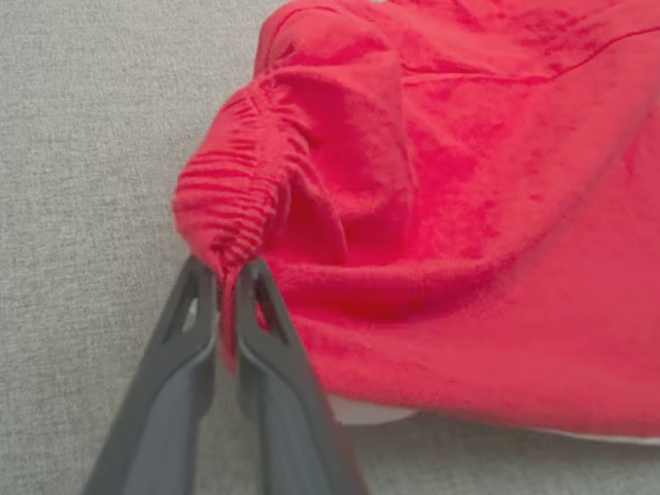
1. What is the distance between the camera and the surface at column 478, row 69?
About 21.5 centimetres.
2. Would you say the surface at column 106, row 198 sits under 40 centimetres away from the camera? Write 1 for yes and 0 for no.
1
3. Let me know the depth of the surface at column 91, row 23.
About 24.4 centimetres.
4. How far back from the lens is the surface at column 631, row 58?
About 21.7 centimetres.
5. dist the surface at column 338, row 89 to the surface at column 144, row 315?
About 9.0 centimetres.
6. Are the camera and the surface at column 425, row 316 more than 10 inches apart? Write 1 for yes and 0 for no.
0
